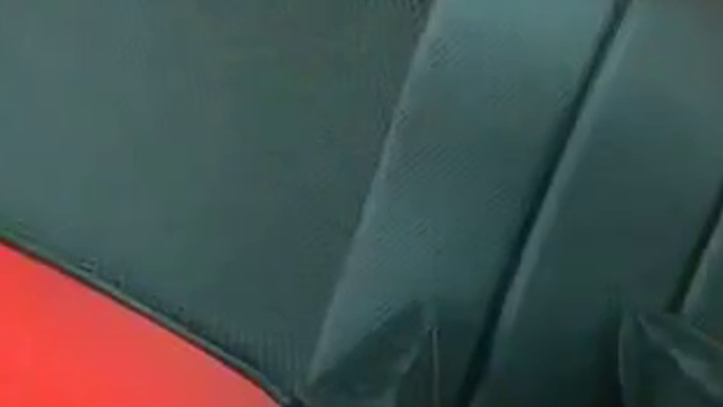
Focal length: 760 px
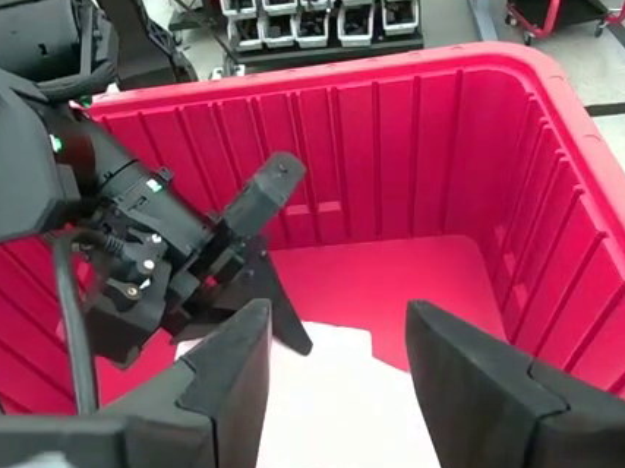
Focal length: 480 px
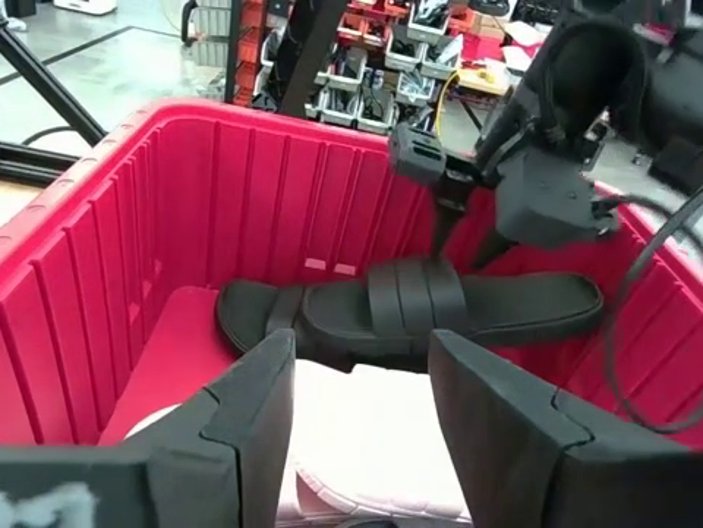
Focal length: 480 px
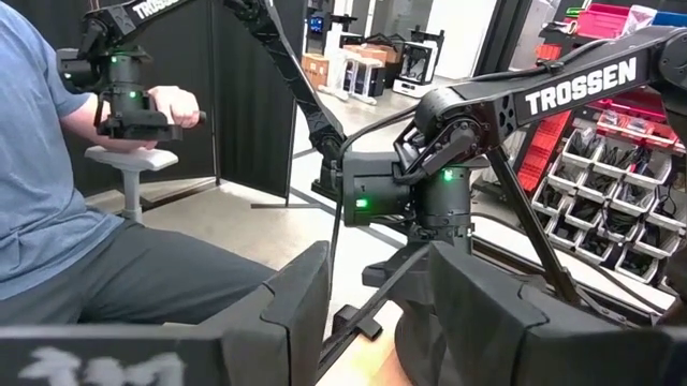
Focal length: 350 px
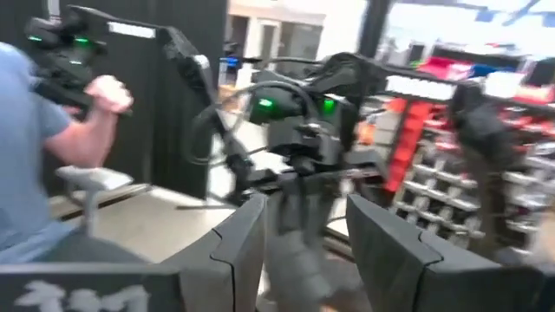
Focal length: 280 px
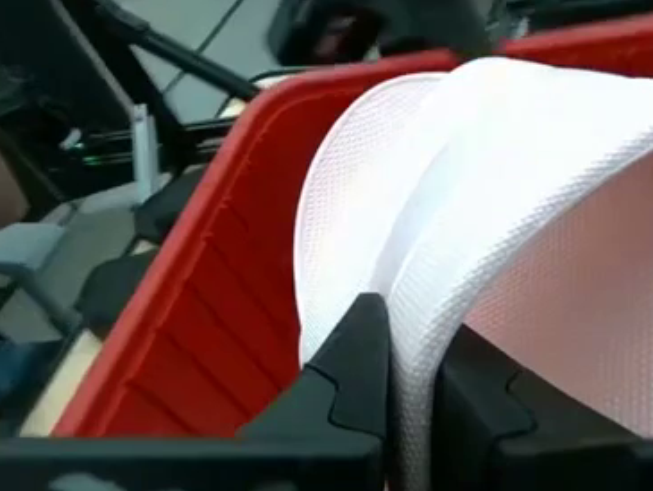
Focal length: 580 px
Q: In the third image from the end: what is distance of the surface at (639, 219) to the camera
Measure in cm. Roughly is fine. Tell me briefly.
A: Roughly 175 cm.
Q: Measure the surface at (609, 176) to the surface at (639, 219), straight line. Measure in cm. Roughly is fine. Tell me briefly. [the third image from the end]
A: About 25 cm, straight-line.
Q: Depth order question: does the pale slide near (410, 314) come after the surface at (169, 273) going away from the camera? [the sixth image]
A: no
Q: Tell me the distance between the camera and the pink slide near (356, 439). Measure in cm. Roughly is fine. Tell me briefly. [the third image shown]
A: Depth: 31 cm.
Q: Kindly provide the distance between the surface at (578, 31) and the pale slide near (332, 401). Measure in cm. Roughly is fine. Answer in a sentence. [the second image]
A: The distance is about 247 cm.
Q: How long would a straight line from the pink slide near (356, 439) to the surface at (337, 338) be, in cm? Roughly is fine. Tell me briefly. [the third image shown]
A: ~8 cm
